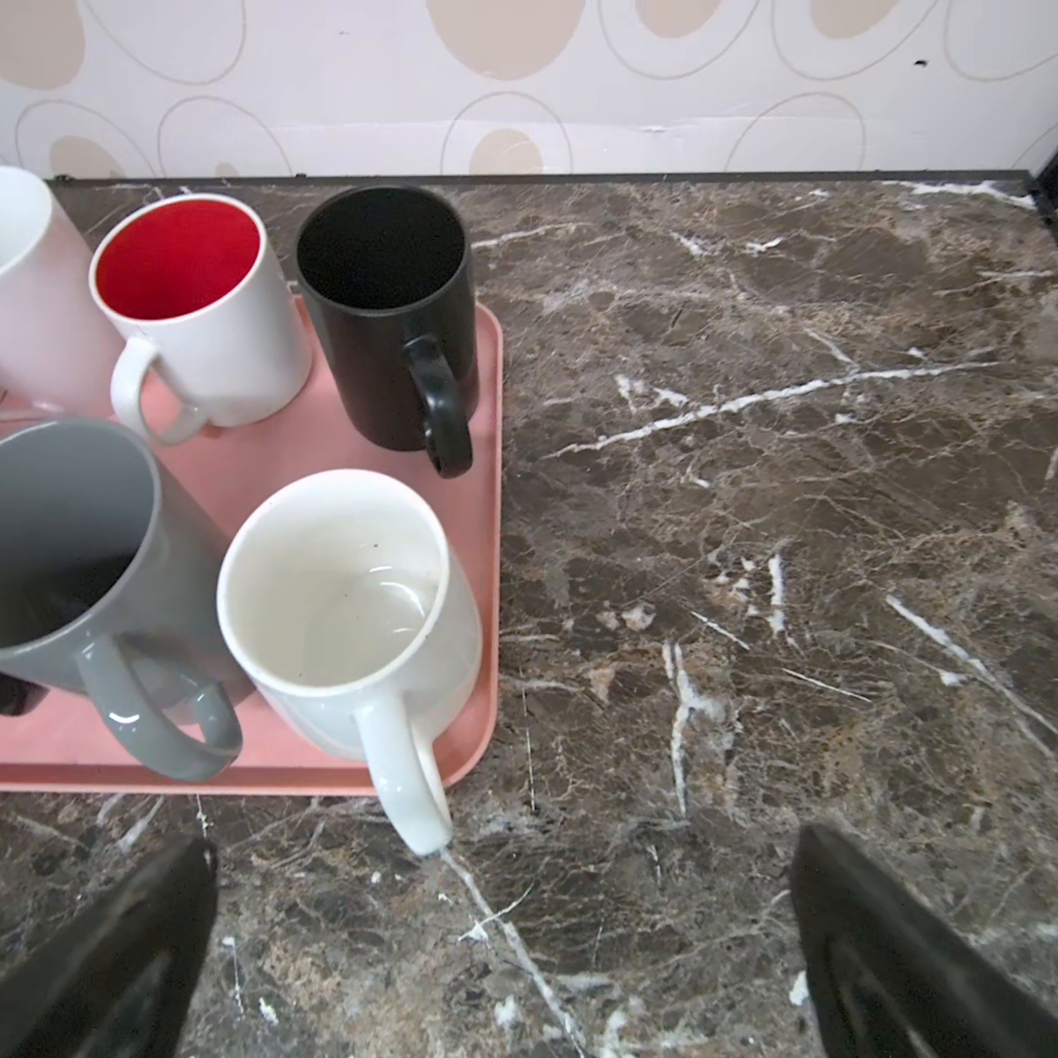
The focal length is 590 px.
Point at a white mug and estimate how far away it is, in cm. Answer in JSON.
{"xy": [343, 603], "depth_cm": 29.2}
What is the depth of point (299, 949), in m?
0.23
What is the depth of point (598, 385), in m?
0.35
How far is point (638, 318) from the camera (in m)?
0.38
